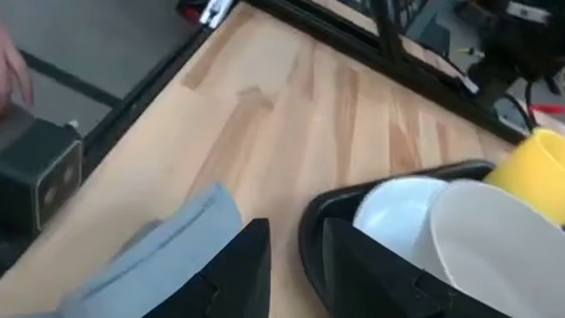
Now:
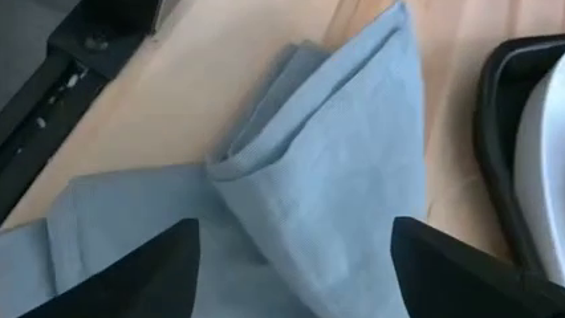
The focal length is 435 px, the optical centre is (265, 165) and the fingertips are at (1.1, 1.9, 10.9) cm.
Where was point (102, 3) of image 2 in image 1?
[2, 219]
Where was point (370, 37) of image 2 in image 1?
[190, 209]
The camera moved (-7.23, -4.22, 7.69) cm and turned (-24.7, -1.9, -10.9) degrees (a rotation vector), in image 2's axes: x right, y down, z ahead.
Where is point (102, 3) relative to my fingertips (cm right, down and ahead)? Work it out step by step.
Match in image 1: (2, 219)
Lens distortion: small
With the camera's turn undone = (2, 219) rotated by (24.7, 1.9, 10.9) degrees = (18, -25)
Disparity in x = 18 - 102 = -84 px
Pixels from centre = 18 - 265 = -247 px
Depth = (focal length × move right - pixels from centre × move ahead) / disparity = (435 × (-7.23) - (-247) × 7.69) / (-84) = (-3145.05 - (-1899.43)) / (-84) = -1245.62 / (-84) = 14.8 cm
Right of the camera = (x - centre x) × depth / focal length = (102 - 265) × 14.8 / 435 = -5.5 cm
Down from the camera = (y - centre y) × depth / focal length = (3 - 165) × 14.8 / 435 = -5.5 cm
Offset = (right, down, depth) - fingertips = (-5.5, -5.5, 14.8) - (1.1, 1.9, 10.9) = (-6.6, -7.4, 3.9) cm
If I closed now, would that point be between the fingertips? no
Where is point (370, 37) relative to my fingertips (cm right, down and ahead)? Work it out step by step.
Match in image 1: (190, 209)
Lens distortion: small
With the camera's turn undone = (190, 209) rotated by (24.7, 1.9, 10.9) degrees = (212, 2)
Disparity in x = 212 - 370 = -158 px
Pixels from centre = 212 - 265 = -53 px
Depth = (focal length × move right - pixels from centre × move ahead) / disparity = (435 × (-7.23) - (-53) × 7.69) / (-158) = (-3145.05 - (-407.57)) / (-158) = -2737.48 / (-158) = 17.3 cm
Right of the camera = (x - centre x) × depth / focal length = (370 - 265) × 17.3 / 435 = 4.2 cm
Down from the camera = (y - centre y) × depth / focal length = (37 - 165) × 17.3 / 435 = -5.1 cm
Offset = (right, down, depth) - fingertips = (4.2, -5.1, 17.3) - (1.1, 1.9, 10.9) = (3.1, -7.0, 6.4) cm
If I closed now, would that point be between the fingertips? no
